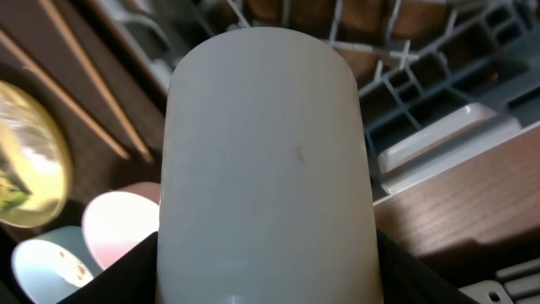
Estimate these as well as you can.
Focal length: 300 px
I want the one farther from the camera, the spot at x=370, y=81 or the spot at x=35, y=60. Tell me briefly.
Answer:
The spot at x=35, y=60 sits farther back.
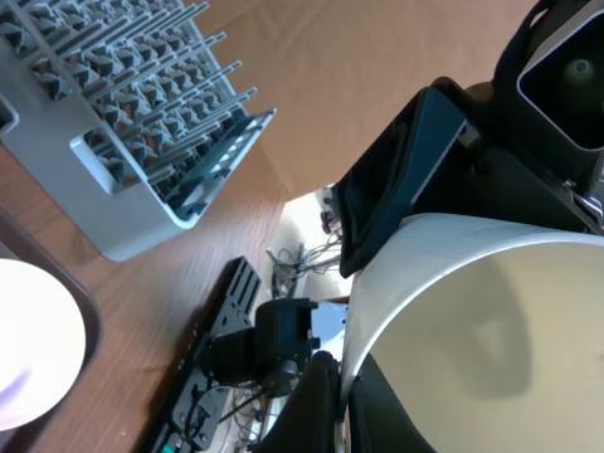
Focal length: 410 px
I want the one farther from the camera, the spot at x=107, y=71 or the spot at x=301, y=23. Tell me briefly.
Answer:
The spot at x=301, y=23 sits farther back.
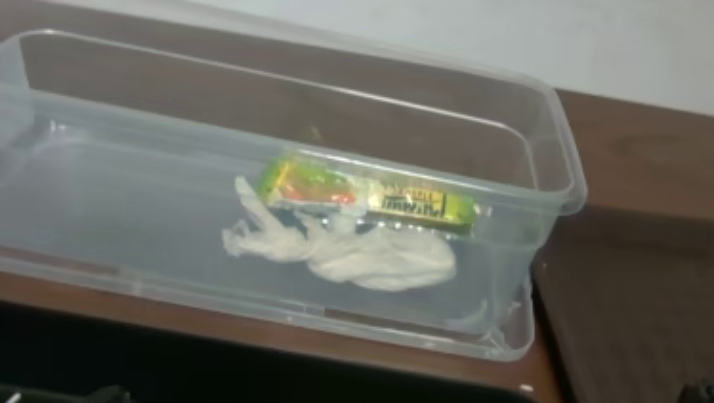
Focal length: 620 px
I want the one farther from the camera, the spot at x=518, y=46 or the spot at x=92, y=18. Tell me briefly.
Answer:
The spot at x=518, y=46 sits farther back.
